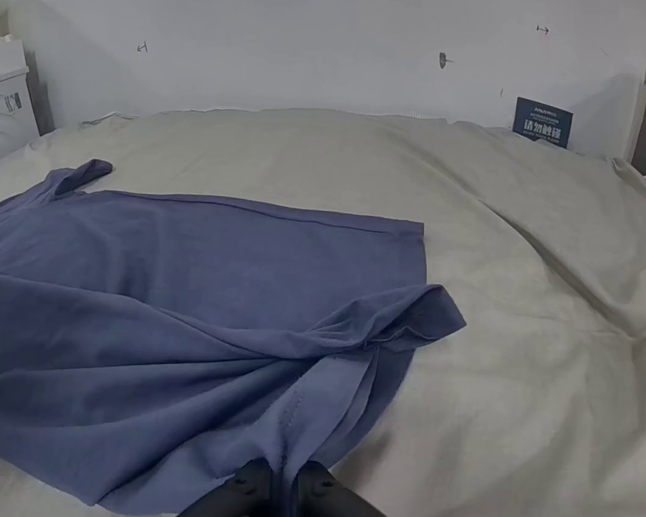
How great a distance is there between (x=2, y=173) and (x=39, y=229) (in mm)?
631

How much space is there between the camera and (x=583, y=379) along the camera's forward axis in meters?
0.172

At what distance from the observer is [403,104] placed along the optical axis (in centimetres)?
92.2

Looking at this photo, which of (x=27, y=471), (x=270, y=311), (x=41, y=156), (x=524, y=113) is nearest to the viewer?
(x=27, y=471)

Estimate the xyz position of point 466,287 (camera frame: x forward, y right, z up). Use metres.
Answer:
(0.244, 0.107, -0.019)

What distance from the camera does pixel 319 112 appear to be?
824mm

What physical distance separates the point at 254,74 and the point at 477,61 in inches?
25.31

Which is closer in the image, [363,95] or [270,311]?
[270,311]

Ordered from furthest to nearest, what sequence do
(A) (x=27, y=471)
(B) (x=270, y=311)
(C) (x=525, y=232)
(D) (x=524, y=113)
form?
(D) (x=524, y=113)
(C) (x=525, y=232)
(B) (x=270, y=311)
(A) (x=27, y=471)

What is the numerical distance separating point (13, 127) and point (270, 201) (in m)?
1.439

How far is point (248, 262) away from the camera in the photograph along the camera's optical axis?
257mm

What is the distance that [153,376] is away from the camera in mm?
155

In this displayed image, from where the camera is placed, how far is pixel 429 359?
0.614 feet

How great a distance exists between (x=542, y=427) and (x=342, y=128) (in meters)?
0.589

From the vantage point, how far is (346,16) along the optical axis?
2.708ft

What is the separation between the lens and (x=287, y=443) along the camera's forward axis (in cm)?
10.8

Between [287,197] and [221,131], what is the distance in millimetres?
379

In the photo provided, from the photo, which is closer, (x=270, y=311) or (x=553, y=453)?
(x=553, y=453)

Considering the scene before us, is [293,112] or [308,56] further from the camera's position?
[308,56]

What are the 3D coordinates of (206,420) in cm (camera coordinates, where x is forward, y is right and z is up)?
(14.0, -5.3, -7.4)

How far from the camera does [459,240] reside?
0.296 metres

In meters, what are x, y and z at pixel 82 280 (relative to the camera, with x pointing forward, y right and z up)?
(0.228, -0.189, -0.011)

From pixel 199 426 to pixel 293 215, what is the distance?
218mm
